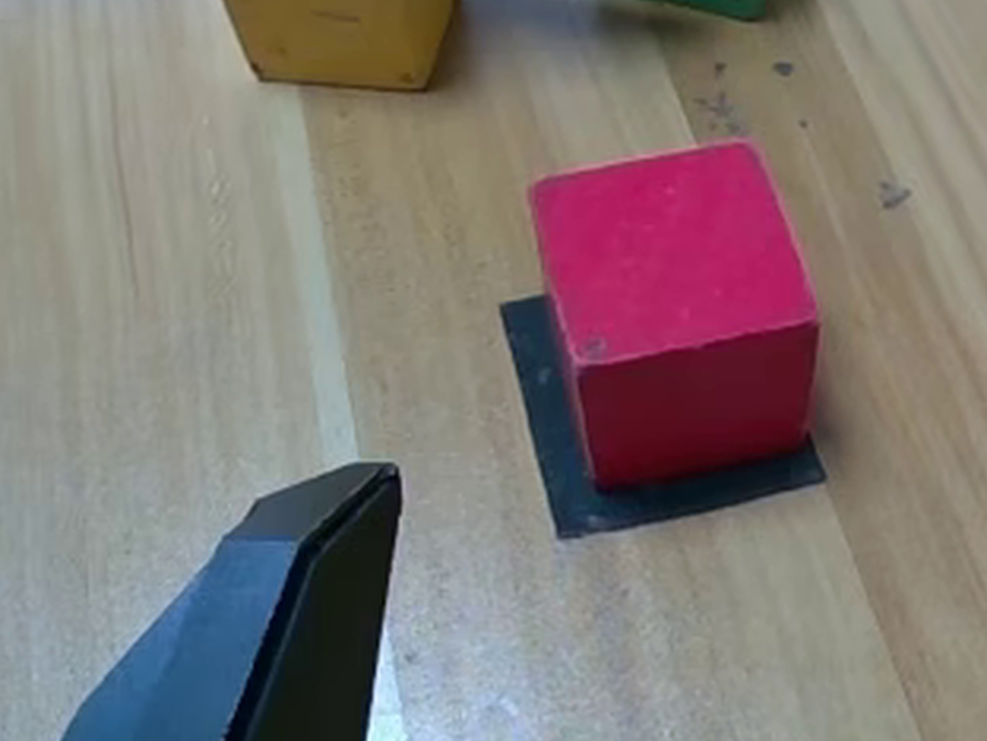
> Jaw opening for the red block? Roughly is fine.
I'd put it at 39 mm.
